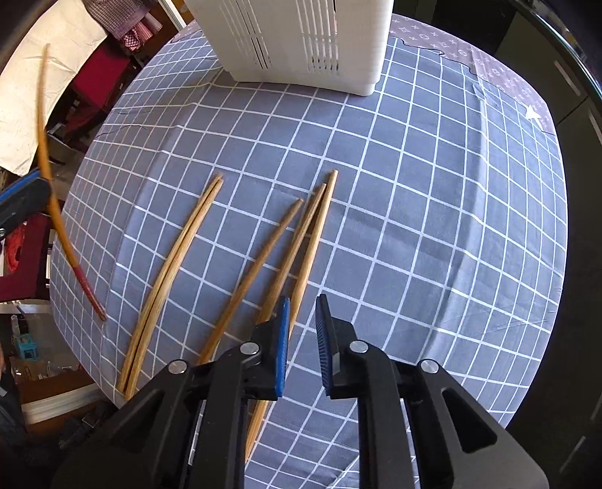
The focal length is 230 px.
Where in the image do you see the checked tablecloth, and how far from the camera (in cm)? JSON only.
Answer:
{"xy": [414, 225], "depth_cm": 13.6}

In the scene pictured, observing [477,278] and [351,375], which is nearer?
[351,375]

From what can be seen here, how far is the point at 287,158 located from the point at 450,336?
0.167m

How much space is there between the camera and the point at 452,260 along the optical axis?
129 mm

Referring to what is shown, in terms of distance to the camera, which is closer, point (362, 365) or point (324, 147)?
point (362, 365)

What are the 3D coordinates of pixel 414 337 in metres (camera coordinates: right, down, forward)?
(0.074, 0.057, 0.127)

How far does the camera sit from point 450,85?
5.65 inches

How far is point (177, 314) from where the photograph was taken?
5.94 inches

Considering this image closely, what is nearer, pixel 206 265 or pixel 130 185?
pixel 206 265

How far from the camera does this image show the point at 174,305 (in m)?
0.152

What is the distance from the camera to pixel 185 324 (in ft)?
0.489

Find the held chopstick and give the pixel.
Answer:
(43, 154)

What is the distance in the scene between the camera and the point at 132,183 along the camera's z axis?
0.174 m

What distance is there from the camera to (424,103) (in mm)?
145

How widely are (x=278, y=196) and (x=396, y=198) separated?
0.256 ft

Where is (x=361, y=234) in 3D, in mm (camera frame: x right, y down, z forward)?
(39, -9, 140)

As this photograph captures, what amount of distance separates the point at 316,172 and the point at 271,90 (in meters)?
0.094

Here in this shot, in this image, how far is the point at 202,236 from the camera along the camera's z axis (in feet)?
0.509

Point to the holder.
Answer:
[301, 38]

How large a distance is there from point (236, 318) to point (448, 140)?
0.205 meters
